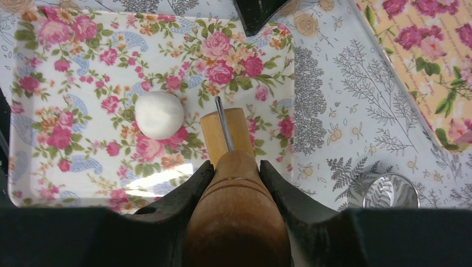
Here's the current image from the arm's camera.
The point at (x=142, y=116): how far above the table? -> approx. 1.0 in
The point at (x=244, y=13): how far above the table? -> approx. 1.5 in
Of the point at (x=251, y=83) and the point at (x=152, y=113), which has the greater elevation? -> the point at (x=152, y=113)
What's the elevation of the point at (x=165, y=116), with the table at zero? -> approx. 1.1 in
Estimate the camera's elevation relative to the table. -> approx. 11.0 in
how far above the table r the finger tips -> approx. 5.2 in
